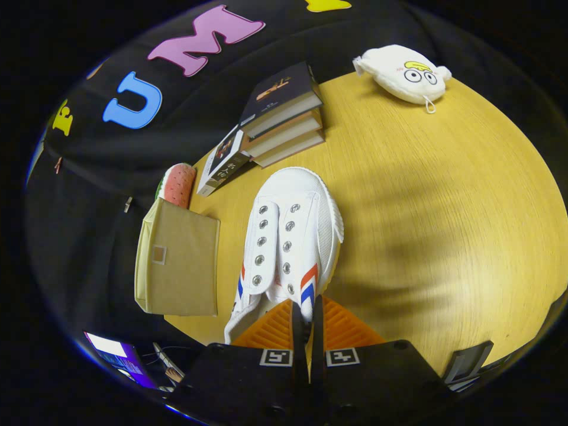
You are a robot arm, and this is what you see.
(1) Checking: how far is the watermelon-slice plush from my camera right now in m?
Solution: 0.676
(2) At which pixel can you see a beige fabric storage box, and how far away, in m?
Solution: (177, 266), 0.356 meters
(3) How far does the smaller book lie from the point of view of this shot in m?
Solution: 0.459
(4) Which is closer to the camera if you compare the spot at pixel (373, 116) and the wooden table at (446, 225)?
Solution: wooden table at (446, 225)
